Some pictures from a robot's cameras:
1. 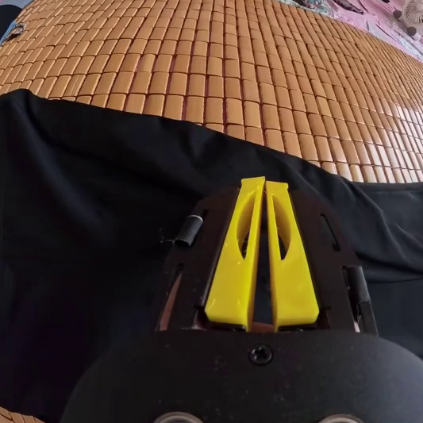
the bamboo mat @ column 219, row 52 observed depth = 35.4 cm
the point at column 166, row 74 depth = 32.8 cm
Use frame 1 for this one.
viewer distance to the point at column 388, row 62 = 46.2 cm
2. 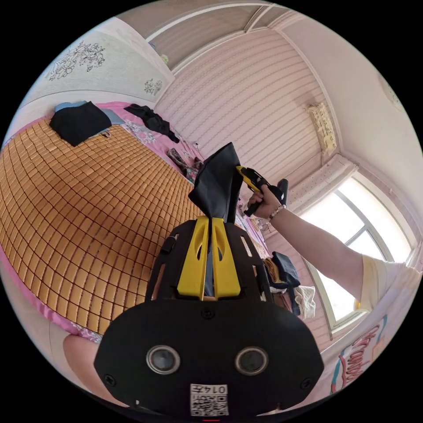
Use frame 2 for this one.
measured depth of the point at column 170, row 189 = 75.4 cm
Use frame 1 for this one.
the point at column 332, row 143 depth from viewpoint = 32.7 cm
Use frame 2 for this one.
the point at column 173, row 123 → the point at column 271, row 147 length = 197.3 cm
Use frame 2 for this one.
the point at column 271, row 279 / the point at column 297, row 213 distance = 194.9 cm
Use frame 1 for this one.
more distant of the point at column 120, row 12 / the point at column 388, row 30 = The point at column 388, row 30
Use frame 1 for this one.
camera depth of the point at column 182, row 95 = 31.9 cm
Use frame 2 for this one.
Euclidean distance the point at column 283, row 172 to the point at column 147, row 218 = 299.0 cm
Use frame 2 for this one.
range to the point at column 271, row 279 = 96.2 cm
